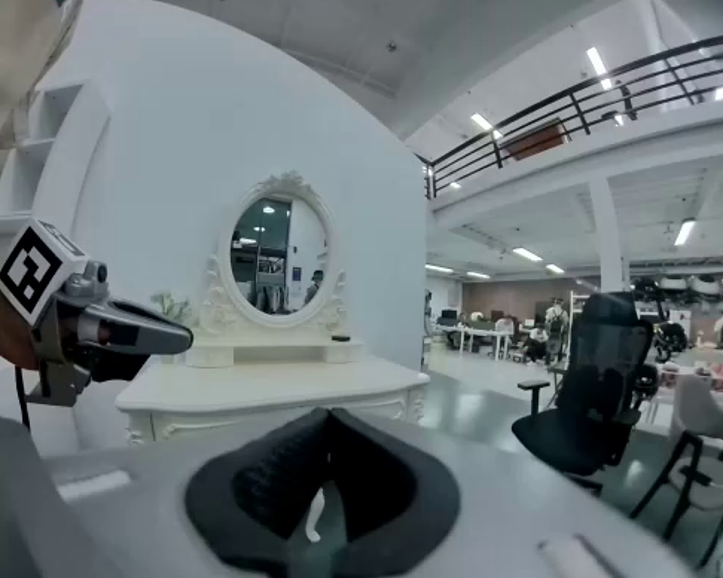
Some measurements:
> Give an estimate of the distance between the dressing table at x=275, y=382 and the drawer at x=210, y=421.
24.2 centimeters
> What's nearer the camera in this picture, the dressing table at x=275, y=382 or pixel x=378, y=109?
the dressing table at x=275, y=382
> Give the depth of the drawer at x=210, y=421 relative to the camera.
43.6 centimeters
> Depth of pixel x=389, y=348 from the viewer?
128.6 centimeters
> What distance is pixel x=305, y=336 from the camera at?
100.4 centimeters
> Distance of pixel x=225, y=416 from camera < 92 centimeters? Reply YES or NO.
YES
